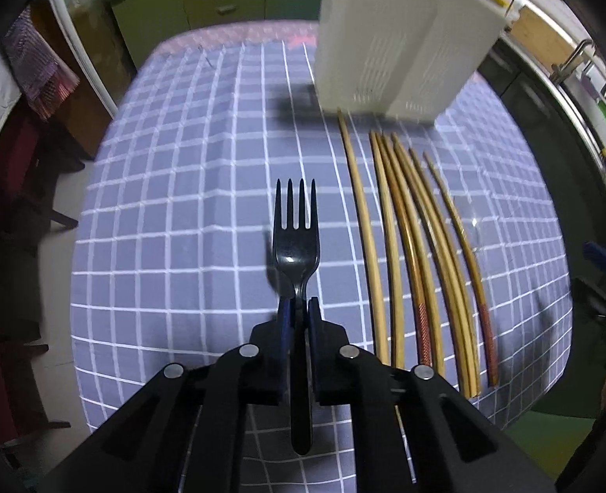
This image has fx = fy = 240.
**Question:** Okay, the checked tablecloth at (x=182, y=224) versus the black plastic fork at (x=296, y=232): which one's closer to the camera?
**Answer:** The nearer one is the black plastic fork.

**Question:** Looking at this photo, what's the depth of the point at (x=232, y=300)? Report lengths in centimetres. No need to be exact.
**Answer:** Approximately 16 centimetres.

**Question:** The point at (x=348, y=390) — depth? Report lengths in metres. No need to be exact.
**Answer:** About 0.06 metres.

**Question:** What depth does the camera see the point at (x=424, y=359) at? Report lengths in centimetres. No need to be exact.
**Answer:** Roughly 15 centimetres.

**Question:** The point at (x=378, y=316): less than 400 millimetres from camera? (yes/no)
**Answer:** yes

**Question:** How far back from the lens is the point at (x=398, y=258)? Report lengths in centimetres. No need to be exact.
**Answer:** Depth: 17 centimetres.

